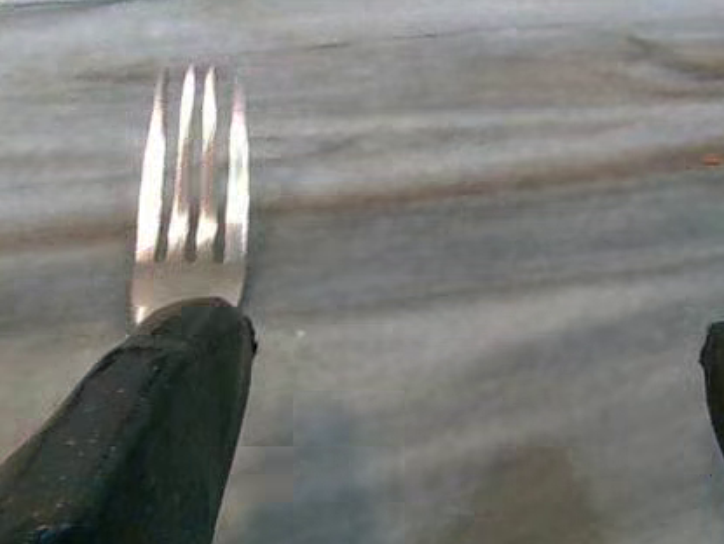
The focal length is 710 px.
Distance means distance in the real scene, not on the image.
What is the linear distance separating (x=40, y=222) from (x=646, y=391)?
0.438 feet

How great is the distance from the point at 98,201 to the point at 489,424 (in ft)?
0.338

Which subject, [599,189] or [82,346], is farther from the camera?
[599,189]

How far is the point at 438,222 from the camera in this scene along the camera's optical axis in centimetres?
16.9

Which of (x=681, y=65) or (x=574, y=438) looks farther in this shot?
(x=681, y=65)

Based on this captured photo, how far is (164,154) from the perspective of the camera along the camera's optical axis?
183mm

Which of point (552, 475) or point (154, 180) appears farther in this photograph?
point (154, 180)

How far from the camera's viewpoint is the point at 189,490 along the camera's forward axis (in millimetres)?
78

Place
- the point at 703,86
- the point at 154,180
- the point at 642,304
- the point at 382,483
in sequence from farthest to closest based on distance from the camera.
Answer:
the point at 703,86
the point at 154,180
the point at 642,304
the point at 382,483

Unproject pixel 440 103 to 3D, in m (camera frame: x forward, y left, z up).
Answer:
(0.208, -0.023, 0.049)

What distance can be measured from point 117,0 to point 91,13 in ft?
0.038

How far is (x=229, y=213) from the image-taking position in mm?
168

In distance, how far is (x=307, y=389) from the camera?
13.3cm

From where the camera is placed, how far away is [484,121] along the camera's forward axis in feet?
0.664

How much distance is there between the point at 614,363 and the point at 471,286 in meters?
0.034

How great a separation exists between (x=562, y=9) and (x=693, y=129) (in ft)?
0.266

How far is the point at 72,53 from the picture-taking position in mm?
219

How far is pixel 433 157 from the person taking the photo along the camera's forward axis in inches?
7.41

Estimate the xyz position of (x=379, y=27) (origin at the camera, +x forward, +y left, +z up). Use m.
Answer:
(0.242, -0.006, 0.082)

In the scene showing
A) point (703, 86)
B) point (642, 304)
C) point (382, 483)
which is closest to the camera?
point (382, 483)

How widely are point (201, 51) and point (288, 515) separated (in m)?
0.157

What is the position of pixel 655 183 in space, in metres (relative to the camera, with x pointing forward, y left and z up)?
(0.185, -0.077, 0.023)

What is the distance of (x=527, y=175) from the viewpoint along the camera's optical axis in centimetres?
18.4
